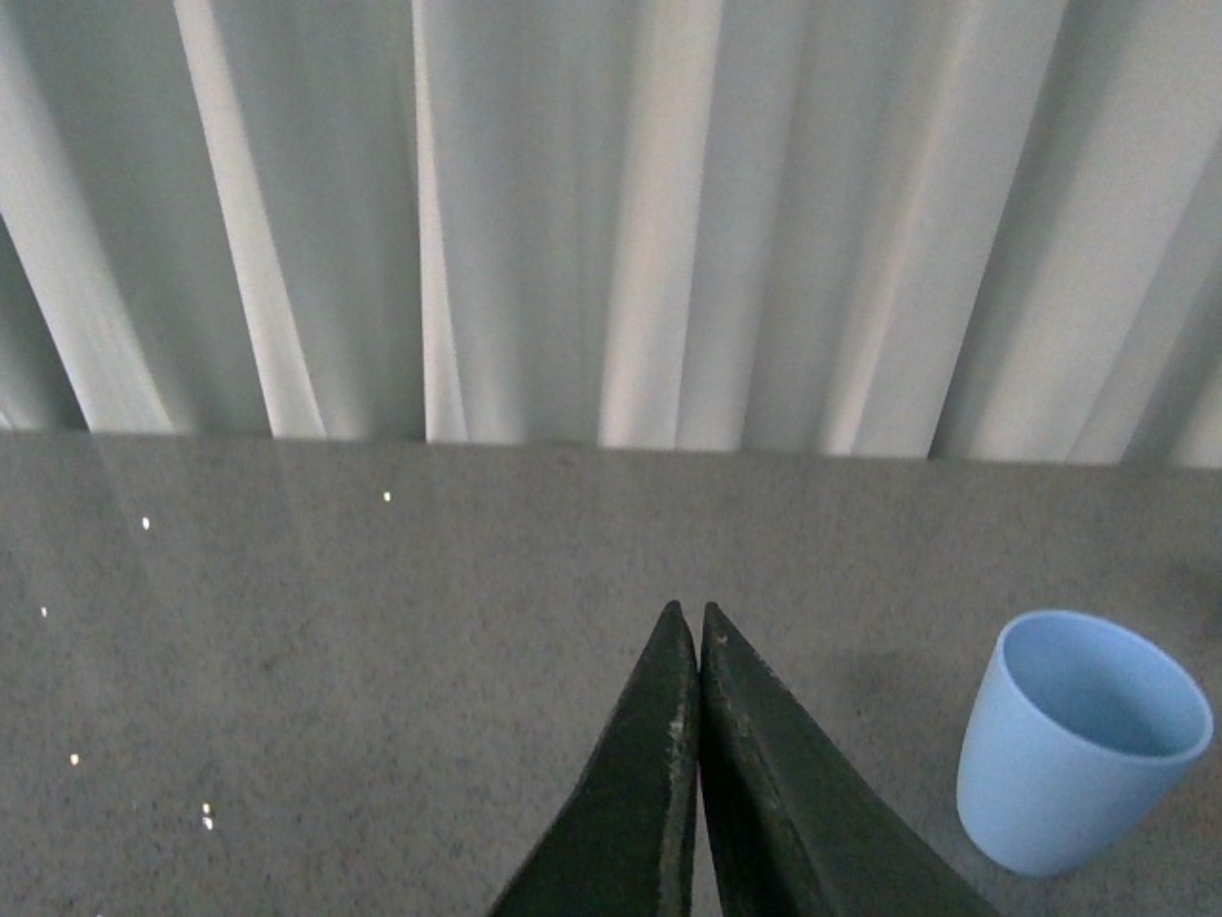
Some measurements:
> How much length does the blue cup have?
4.6 inches.
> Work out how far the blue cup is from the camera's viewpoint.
11.6 inches.
